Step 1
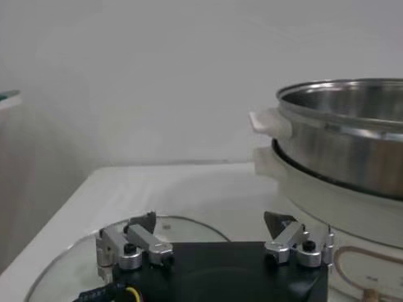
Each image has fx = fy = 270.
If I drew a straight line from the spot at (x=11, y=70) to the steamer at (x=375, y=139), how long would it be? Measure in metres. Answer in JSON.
{"answer_m": 0.749}

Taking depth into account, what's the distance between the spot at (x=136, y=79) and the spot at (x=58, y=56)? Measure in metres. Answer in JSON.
{"answer_m": 0.187}

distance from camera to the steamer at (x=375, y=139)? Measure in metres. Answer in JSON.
{"answer_m": 0.238}

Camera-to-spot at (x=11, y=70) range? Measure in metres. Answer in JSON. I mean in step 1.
{"answer_m": 0.634}

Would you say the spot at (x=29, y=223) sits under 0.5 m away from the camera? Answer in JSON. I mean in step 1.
{"answer": false}

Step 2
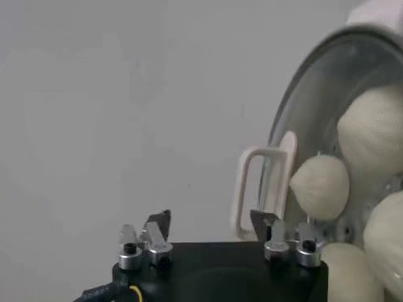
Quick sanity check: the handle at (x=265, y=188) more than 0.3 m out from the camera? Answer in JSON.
{"answer": true}

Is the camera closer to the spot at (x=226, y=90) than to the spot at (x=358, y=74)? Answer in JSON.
{"answer": false}

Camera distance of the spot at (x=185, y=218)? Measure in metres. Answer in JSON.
{"answer_m": 0.561}

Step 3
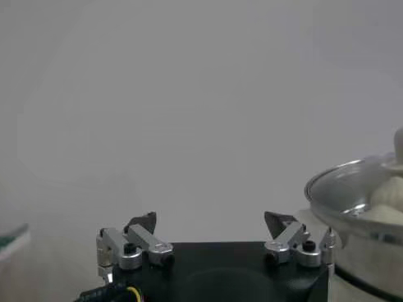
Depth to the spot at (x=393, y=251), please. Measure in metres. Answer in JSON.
{"answer_m": 0.220}

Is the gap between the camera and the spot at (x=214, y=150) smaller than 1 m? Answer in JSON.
{"answer": true}

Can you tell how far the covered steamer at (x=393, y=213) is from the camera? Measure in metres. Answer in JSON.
{"answer_m": 0.303}

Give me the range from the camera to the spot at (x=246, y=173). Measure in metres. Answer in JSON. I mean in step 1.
{"answer_m": 0.640}

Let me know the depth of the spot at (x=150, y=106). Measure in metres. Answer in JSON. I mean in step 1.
{"answer_m": 0.658}

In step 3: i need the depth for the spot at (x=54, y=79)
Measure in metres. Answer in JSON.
{"answer_m": 0.591}

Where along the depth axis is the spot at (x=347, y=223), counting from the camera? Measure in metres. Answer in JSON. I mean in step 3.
{"answer_m": 0.252}

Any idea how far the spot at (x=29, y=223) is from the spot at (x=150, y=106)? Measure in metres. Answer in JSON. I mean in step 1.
{"answer_m": 0.527}

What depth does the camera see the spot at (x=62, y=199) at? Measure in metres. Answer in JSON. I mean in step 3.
{"answer_m": 0.617}

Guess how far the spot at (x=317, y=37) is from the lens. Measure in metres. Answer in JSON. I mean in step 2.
{"answer_m": 0.534}

